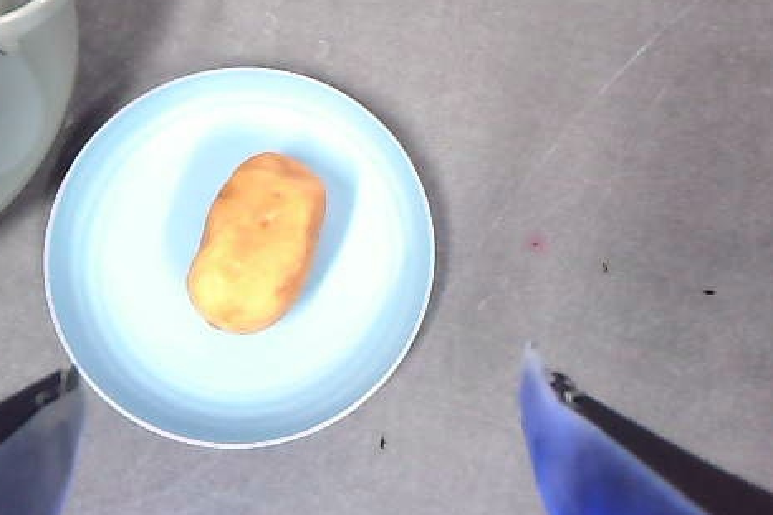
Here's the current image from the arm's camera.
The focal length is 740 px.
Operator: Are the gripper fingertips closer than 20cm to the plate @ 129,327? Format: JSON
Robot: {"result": false}
